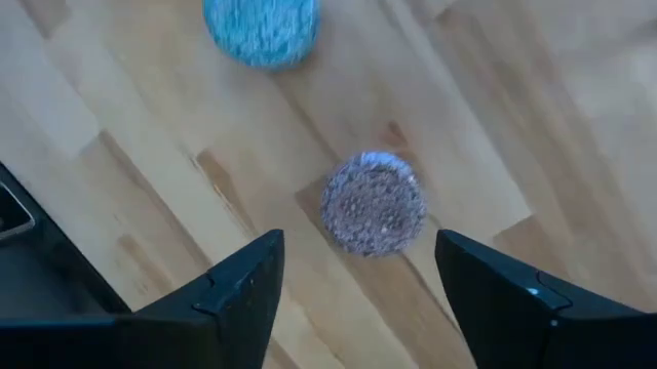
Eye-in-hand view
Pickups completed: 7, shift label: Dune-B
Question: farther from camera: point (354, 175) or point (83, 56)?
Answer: point (83, 56)

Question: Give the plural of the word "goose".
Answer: Geese

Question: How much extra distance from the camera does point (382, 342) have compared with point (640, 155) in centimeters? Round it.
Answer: 6

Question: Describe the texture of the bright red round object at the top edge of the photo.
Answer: The round object at the top edge is blue, not red, and its surface looks rough.

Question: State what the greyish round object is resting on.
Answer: The greyish round object is on a wooden surface.

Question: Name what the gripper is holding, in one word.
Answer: Nothing

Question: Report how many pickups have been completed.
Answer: 7 pickups have been completed.

